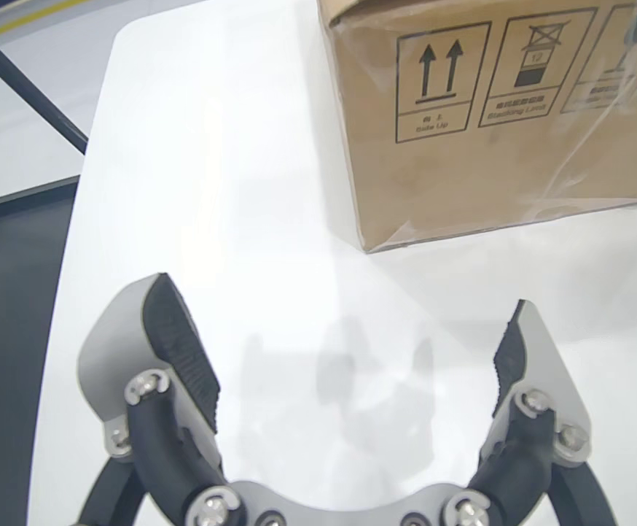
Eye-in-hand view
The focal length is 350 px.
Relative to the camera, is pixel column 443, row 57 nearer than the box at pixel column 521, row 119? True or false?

true

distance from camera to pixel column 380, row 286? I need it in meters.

about 0.245 meters

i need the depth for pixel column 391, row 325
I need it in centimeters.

about 23.2 centimeters

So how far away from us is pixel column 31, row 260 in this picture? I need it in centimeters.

about 60.8 centimeters

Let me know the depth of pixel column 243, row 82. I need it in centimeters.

about 36.7 centimeters

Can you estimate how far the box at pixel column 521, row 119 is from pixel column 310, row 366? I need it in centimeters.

about 18.3 centimeters

